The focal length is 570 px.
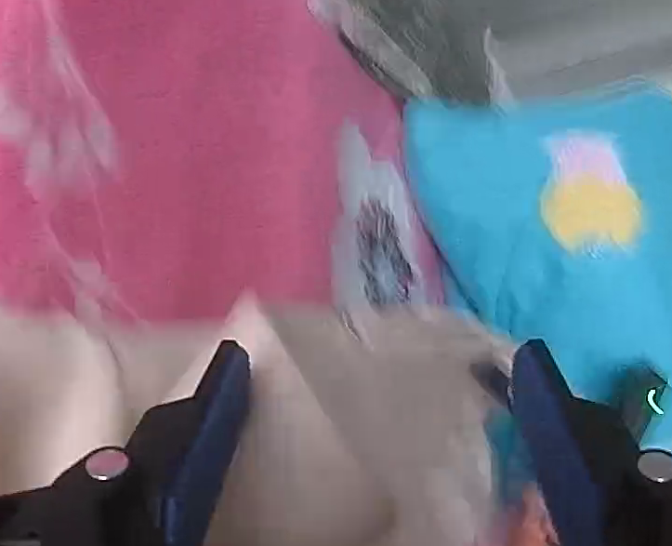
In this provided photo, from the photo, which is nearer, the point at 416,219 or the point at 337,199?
the point at 337,199

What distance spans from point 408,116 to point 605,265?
10.41 inches

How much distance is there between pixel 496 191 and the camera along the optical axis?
1.904 feet

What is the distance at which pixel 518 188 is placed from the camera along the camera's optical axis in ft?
1.884

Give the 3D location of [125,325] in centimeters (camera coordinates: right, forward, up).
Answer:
(-7.7, 20.0, -2.0)

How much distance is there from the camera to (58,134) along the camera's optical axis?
17.6 cm

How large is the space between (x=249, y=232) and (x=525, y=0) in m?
2.579

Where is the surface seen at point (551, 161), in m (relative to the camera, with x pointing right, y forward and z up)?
(0.227, 0.568, 0.115)

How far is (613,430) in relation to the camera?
0.085 meters

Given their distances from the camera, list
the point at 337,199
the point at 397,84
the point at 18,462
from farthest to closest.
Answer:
the point at 397,84
the point at 337,199
the point at 18,462

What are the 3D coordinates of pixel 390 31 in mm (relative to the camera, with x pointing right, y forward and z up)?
(52, 518, 232)

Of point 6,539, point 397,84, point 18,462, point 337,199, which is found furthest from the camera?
point 397,84

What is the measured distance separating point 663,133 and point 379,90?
33.8 centimetres

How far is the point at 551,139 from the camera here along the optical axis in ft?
1.890

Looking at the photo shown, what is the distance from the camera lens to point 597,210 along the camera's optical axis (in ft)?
1.771

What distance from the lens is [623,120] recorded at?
0.578m

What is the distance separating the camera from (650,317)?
504 mm

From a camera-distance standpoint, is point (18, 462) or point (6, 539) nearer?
point (6, 539)

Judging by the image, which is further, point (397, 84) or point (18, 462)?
point (397, 84)

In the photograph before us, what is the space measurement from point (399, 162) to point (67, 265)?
0.446m

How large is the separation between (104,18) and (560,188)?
1.594 feet

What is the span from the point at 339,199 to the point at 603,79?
9.235 ft

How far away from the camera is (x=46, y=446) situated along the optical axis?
126 mm
